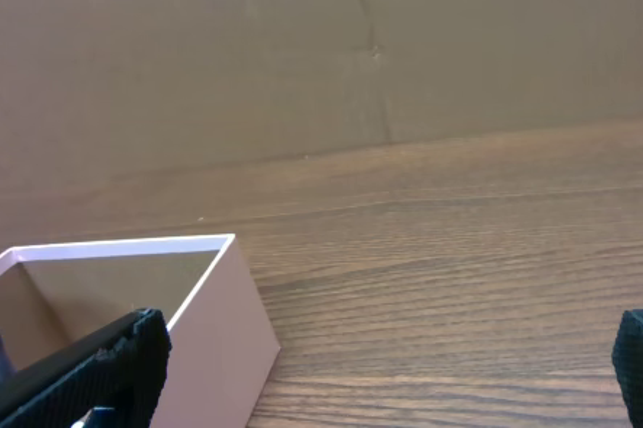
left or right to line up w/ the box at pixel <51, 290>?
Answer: left
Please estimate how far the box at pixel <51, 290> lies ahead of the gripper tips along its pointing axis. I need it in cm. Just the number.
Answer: 20.5
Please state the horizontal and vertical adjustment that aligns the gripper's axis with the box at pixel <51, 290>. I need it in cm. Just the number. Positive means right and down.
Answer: (-25.1, 16.0)
